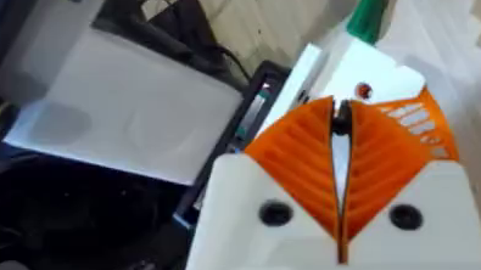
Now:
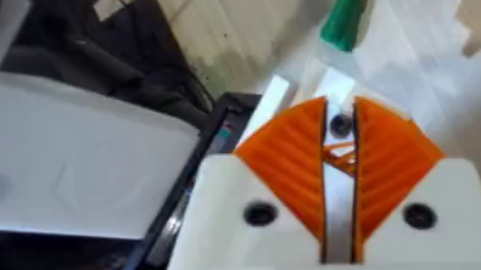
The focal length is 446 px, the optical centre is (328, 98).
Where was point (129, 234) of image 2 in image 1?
[181, 178]
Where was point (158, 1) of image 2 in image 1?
[200, 1]
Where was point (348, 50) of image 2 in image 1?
[372, 42]
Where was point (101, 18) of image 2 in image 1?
[148, 18]
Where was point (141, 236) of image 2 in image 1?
[191, 182]
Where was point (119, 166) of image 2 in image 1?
[180, 117]
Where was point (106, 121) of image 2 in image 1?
[172, 76]
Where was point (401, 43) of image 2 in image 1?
[421, 35]
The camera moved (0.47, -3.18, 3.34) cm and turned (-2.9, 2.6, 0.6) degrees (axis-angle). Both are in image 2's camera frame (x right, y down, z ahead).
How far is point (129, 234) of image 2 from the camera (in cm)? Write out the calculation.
Same point in image 1: (181, 178)
Lens distortion: small
With the camera's turn undone = (181, 178) rotated by (2.9, -2.6, -0.6) degrees = (160, 158)
Shift in y = 158 − 234 = -76 px
Pixels from centre = 158 − 98 = 60 px
Depth = (focal length × move down − pixels from centre × move ahead) / shift = (446 × (-3.18) − 60 × 3.34) / (-76) = (-1418.28 − 200.4) / (-76) = -1618.68 / (-76) = 21.3 cm
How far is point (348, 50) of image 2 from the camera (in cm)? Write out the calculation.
Same point in image 1: (372, 42)
Lens distortion: small
With the camera's turn undone = (372, 42) rotated by (2.9, -2.6, -0.6) degrees = (351, 19)
Shift in y = 19 − 50 = -31 px
Pixels from centre = 19 − 98 = -79 px
Depth = (focal length × move down − pixels from centre × move ahead) / shift = (446 × (-3.18) − (-79) × 3.34) / (-31) = (-1418.28 − (-263.86)) / (-31) = -1154.42 / (-31) = 37.2 cm
